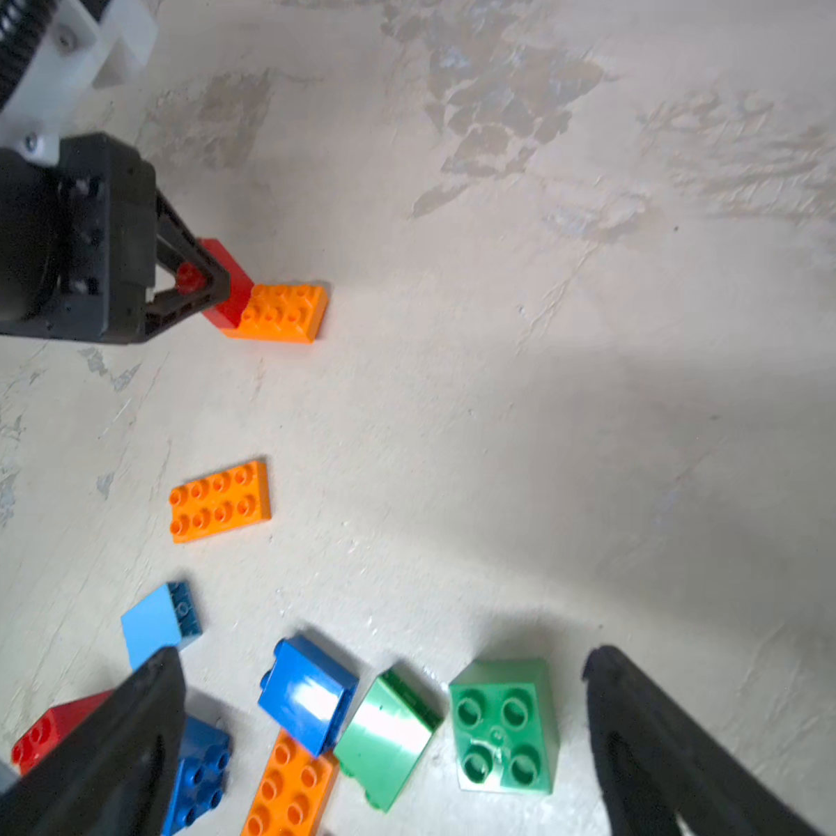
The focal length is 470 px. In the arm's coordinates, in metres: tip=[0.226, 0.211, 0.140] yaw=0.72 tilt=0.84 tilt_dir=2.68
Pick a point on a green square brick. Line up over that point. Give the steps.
Green square brick: at (504, 724)
Spot straight below the gripper: (503, 623)
Error right in the image ≈ 0.005 m
Error up in the image ≈ -0.028 m
Image right, in the arm's axes = (cos(yaw), sin(yaw)) = (cos(0.72), sin(0.72)) = (0.752, 0.659)
Image up, in the arm's axes = (-sin(yaw), cos(yaw)) = (-0.659, 0.752)
Move = error right * image right + error up * image up = 0.005 * (0.752, 0.659) + (-0.028) * (-0.659, 0.752) = (0.022, -0.018) m
New position = tip + move = (0.226, 0.211) + (0.022, -0.018) = (0.248, 0.193) m
Distance to move = sqrt(0.022^2 + (-0.018)^2) = 0.028 m
Already lined up (within 0.02 m)? 0.028 >= 0.02, so no
